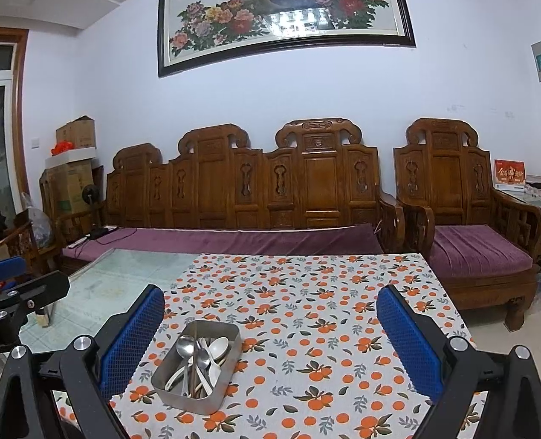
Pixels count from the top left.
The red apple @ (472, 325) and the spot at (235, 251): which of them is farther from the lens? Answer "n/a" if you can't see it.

n/a

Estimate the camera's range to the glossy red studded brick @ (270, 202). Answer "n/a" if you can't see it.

n/a

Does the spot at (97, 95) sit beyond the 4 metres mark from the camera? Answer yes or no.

No

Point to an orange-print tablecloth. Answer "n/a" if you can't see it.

(314, 290)

